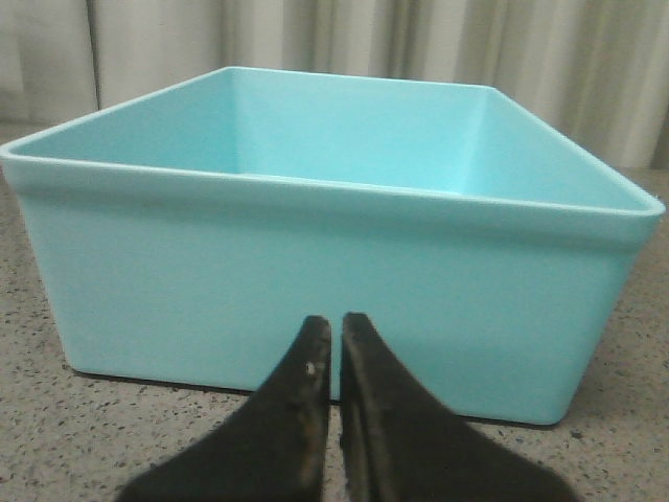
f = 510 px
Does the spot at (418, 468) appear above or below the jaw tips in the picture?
below
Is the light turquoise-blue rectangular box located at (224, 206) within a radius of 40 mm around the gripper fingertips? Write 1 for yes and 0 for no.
0
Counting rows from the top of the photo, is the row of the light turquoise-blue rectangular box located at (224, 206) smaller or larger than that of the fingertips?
smaller
